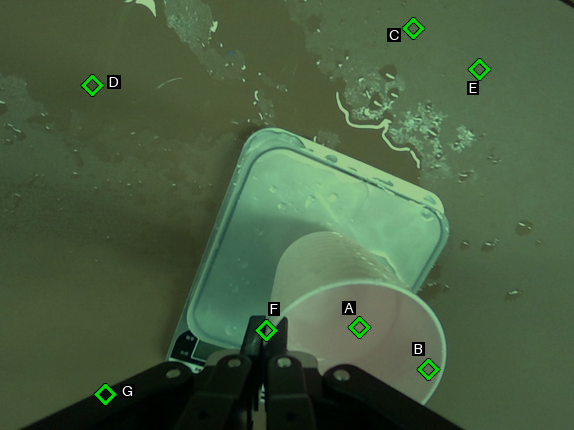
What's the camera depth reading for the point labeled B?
~14.7 centimetres
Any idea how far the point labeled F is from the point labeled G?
~6.3 centimetres
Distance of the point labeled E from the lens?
~23.4 centimetres
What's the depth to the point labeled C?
~22.3 centimetres
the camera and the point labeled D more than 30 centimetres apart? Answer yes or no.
No
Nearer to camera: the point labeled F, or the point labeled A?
The point labeled F
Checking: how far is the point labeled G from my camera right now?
~9.9 centimetres
